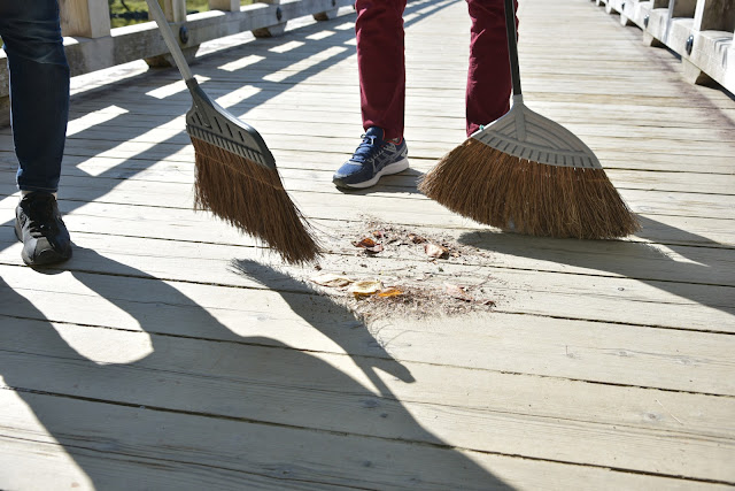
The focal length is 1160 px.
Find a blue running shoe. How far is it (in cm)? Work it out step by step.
Location: (372, 161)
Opposite edges: (334, 183), (404, 142)
Apparent size = sqrt((404 - 334)^2 + (183 - 142)^2) = 81 px
Actual size ≈ 23.6 cm
Distance from the camera = focal length * actual size / apparent size = 1160 * 23.6 / 81 = 338.0 cm
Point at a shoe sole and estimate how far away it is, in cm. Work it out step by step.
Location: (377, 176)
Opposite edges: (338, 186), (408, 163)
Apparent size = sqrt((408 - 338)^2 + (186 - 163)^2) = 74 px
Actual size ≈ 22.1 cm
Distance from the camera = focal length * actual size / apparent size = 1160 * 22.1 / 74 = 346.4 cm
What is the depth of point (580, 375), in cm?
238.3
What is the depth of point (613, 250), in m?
2.920
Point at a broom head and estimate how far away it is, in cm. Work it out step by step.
Location: (530, 181)
Opposite edges: (442, 158), (635, 217)
Apparent size = sqrt((635 - 442)^2 + (217 - 158)^2) = 202 px
Actual size ≈ 51.0 cm
Distance from the camera = focal length * actual size / apparent size = 1160 * 51.0 / 202 = 292.9 cm
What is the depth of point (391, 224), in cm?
308.6
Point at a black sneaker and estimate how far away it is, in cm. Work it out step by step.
Location: (41, 230)
Opposite edges: (31, 192), (51, 263)
Apparent size = sqrt((51 - 31)^2 + (263 - 192)^2) = 74 px
Actual size ≈ 17.9 cm
Distance from the camera = focal length * actual size / apparent size = 1160 * 17.9 / 74 = 280.6 cm
